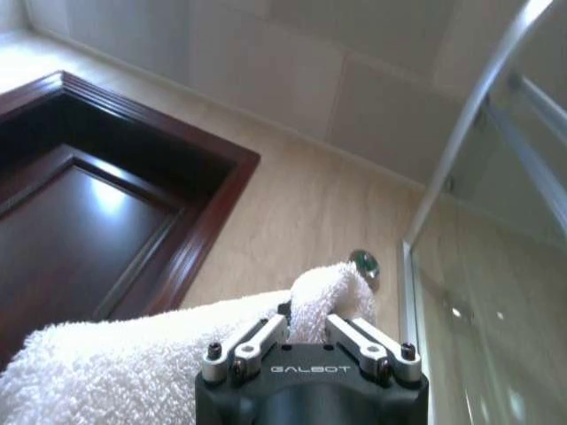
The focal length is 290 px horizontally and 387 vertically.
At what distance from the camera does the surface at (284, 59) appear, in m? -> I'd estimate 1.039 m.
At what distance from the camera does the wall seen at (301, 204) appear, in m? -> I'd estimate 0.907 m.
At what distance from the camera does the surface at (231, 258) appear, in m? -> I'd estimate 0.723 m.
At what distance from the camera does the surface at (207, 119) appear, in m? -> I'd estimate 1.106 m.
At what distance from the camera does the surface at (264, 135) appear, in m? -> I'd estimate 1.108 m.
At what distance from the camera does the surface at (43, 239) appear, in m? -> I'd estimate 0.772 m.
